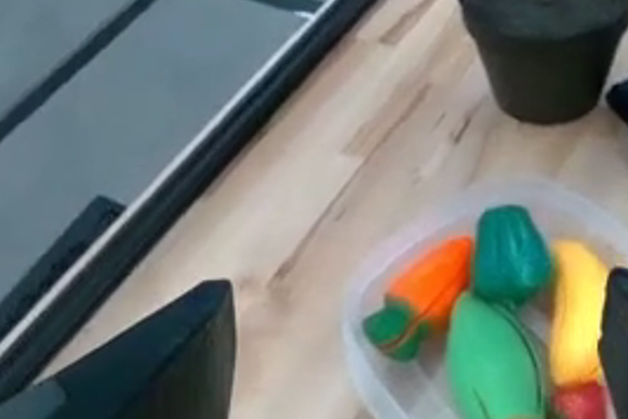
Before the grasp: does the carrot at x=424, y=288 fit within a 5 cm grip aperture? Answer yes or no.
Yes
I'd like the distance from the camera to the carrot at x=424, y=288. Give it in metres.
About 0.443 m from the camera.
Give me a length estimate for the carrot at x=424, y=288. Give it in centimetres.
About 8.1 cm, I think.
